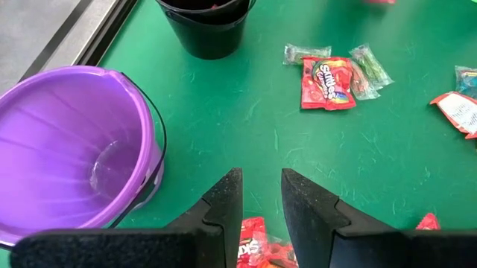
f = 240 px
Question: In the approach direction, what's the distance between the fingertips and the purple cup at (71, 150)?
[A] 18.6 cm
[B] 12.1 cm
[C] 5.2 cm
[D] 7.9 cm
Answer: A

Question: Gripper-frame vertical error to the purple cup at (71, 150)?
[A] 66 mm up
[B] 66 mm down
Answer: B

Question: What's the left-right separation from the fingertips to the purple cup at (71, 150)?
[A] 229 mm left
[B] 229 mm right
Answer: A

